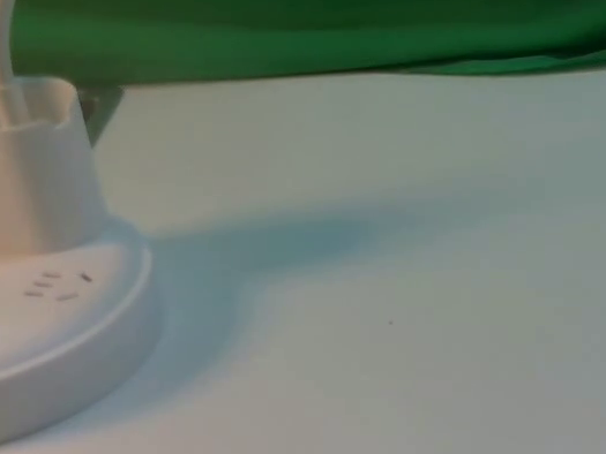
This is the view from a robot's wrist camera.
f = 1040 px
Is the surface at 164,176 or the surface at 516,376 the nearer one? The surface at 516,376 is closer.
Which is the more distant of the surface at 164,403 and the surface at 67,47? My answer is the surface at 67,47.
For this image, is the camera closer to the surface at 514,259 or not, when compared with the surface at 321,10? Yes
How far does the camera sit from the surface at 308,28? Somewhere near 644 mm.
